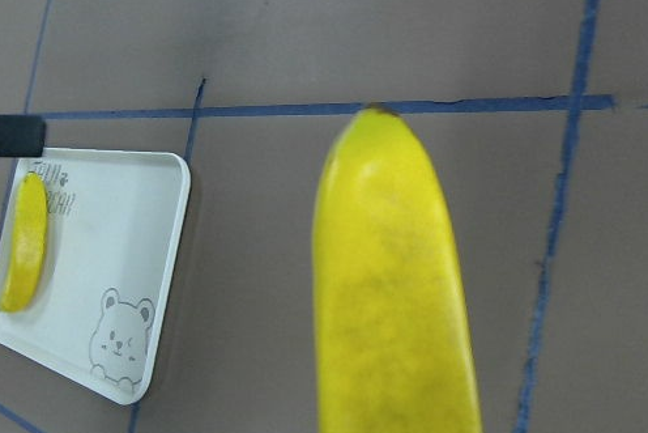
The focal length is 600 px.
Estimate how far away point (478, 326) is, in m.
0.42
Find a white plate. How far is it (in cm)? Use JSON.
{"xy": [103, 268], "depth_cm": 70.0}
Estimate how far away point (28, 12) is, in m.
0.94
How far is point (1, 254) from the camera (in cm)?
85.2
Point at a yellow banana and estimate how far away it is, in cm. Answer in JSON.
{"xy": [396, 359], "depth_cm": 12.6}
